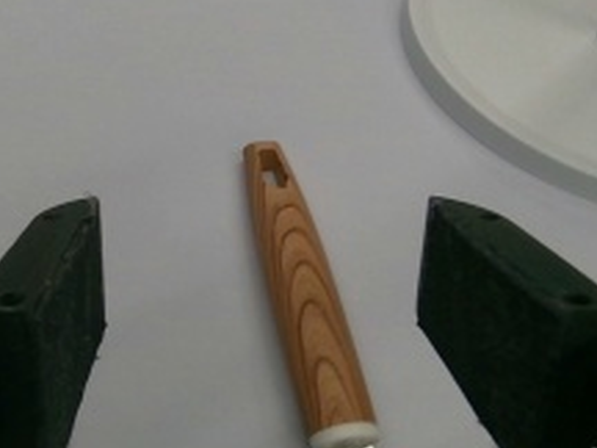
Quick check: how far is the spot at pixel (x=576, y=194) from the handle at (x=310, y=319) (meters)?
about 0.140 m
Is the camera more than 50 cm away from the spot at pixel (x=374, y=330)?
no
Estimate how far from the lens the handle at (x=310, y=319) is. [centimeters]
about 19.2 cm
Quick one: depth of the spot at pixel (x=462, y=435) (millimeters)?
about 198 mm
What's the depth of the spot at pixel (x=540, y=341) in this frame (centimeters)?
about 7.9 cm
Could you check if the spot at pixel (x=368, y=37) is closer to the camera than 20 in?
yes
